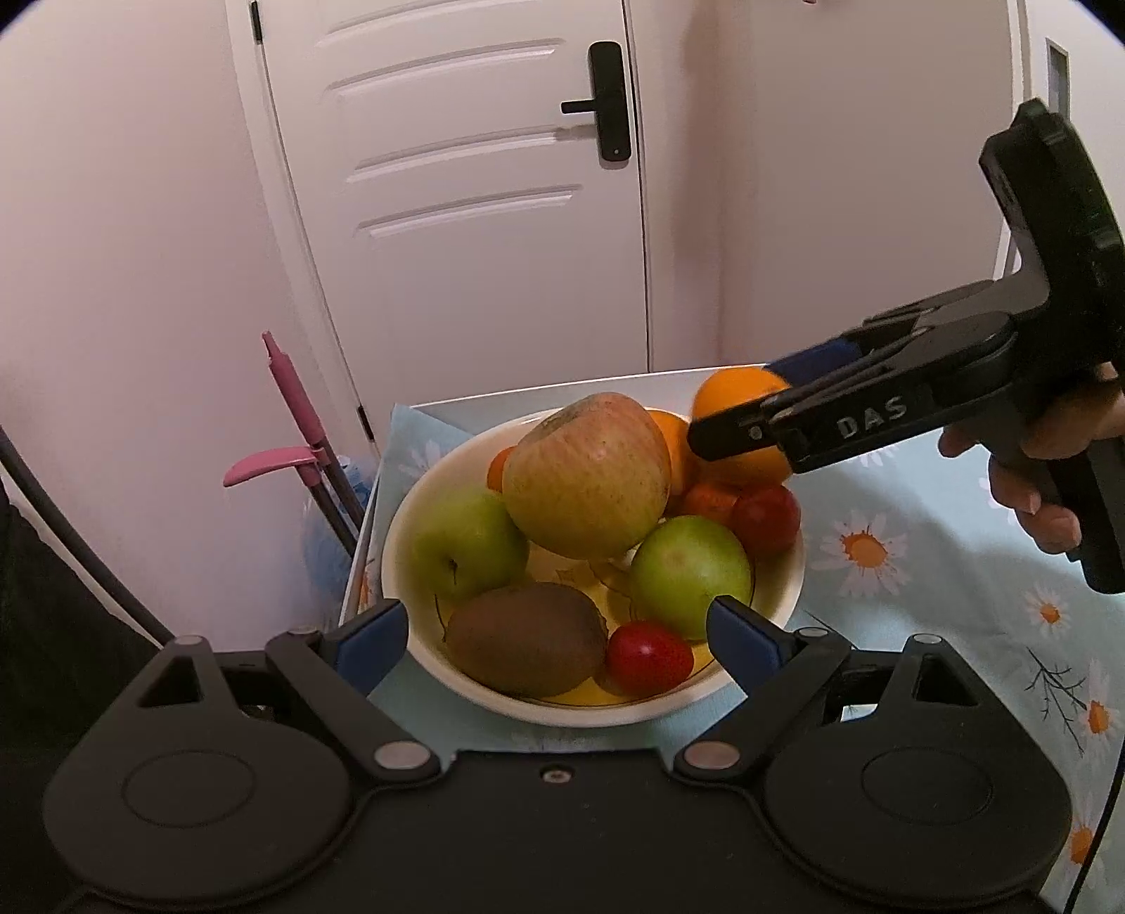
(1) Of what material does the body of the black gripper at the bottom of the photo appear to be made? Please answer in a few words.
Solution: Hard black plastic
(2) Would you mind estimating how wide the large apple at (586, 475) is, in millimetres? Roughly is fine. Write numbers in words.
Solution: Sixty-seven millimetres.
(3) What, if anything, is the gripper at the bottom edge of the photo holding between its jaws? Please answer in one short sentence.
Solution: The gripper at the bottom edge is not holding anything, as its jaws are open.
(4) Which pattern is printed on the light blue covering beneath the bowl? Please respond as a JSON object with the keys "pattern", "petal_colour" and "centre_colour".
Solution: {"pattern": "daisies", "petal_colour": "white", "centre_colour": "orange"}
